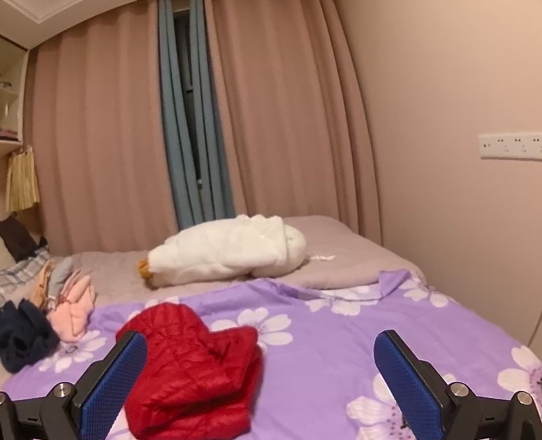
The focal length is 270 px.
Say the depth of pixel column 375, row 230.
Estimated at 1649 millimetres.
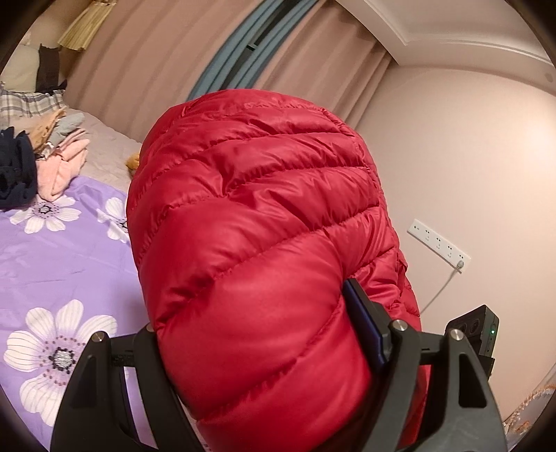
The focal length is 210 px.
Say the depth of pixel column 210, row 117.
Estimated at 111 millimetres.
